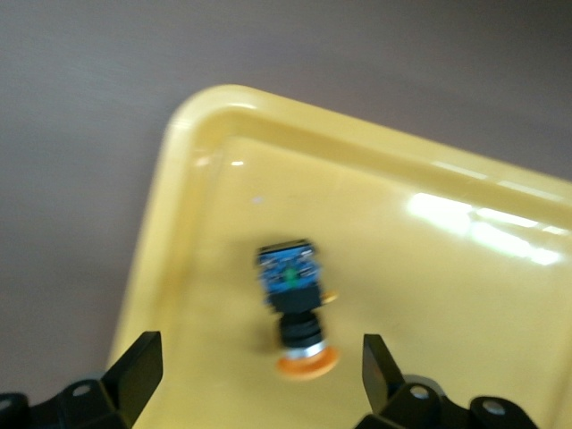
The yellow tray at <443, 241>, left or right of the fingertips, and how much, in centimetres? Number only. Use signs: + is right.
+11.9

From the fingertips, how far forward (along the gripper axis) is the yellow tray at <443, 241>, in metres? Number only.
0.077

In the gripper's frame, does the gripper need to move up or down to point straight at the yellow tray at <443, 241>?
up

